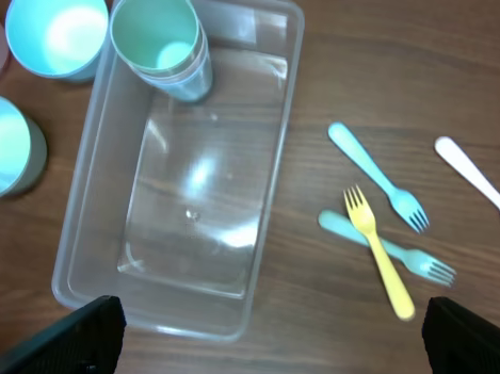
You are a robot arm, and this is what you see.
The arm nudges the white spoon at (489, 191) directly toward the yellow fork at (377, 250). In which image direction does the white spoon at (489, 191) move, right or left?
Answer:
Left
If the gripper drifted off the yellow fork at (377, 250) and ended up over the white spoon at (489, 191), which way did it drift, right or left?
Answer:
Right
